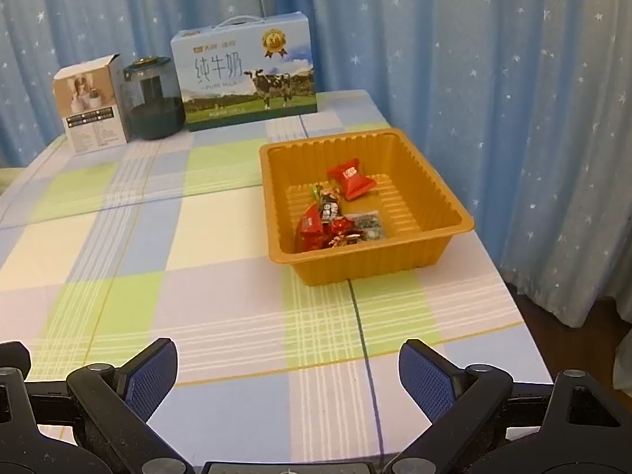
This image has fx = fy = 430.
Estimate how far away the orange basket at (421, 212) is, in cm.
49.7
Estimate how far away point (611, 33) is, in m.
0.732
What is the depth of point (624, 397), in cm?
97.2
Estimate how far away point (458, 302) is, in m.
0.423
